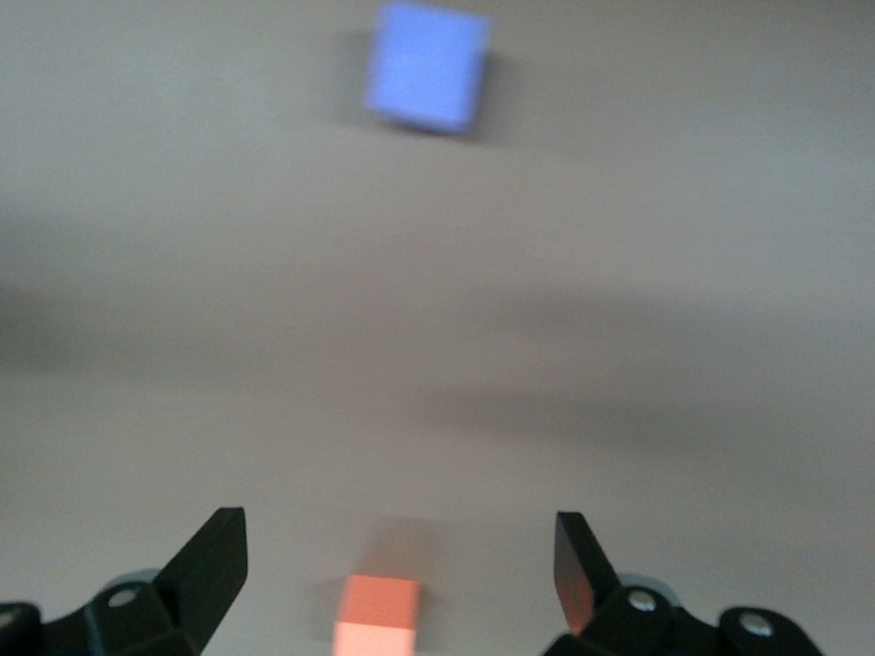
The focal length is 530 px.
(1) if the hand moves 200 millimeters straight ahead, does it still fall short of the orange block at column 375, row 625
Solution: yes
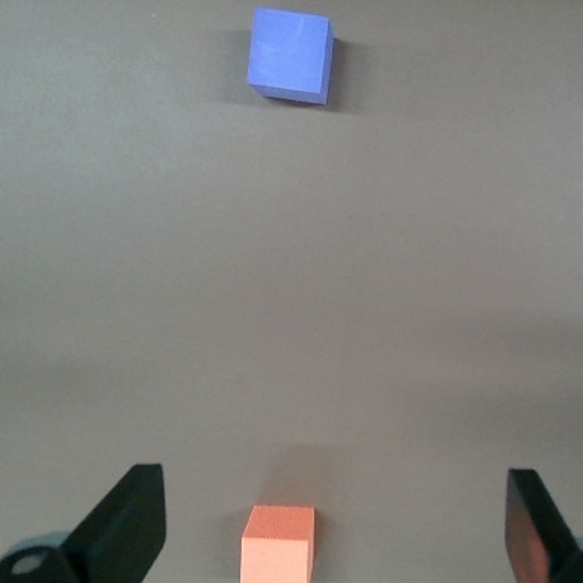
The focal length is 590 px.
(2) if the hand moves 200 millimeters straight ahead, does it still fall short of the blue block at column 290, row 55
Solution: yes
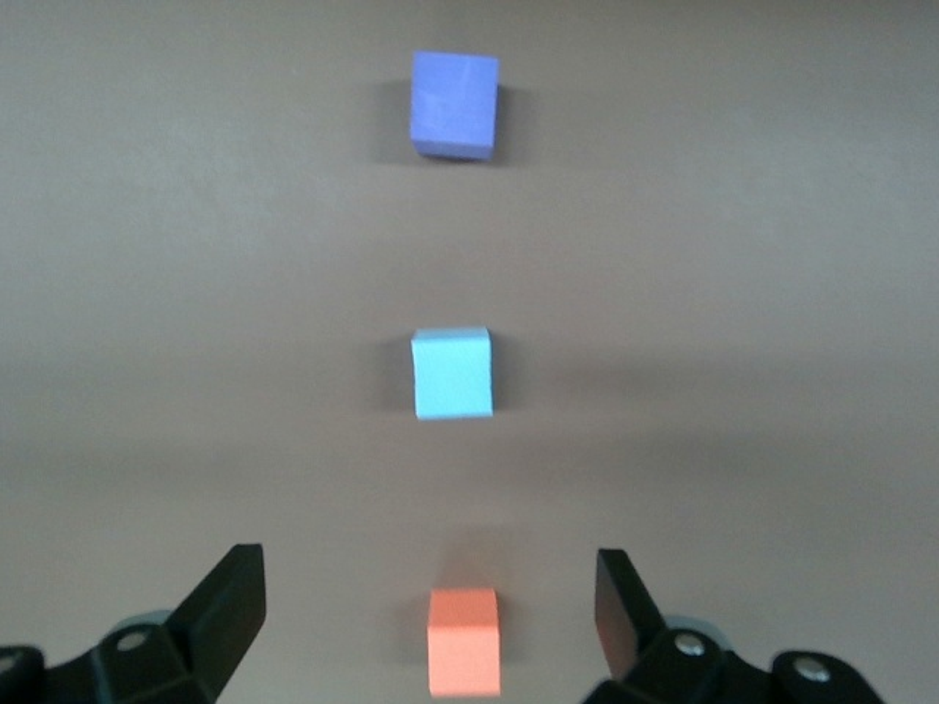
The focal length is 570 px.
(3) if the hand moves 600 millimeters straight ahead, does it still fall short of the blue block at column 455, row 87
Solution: no
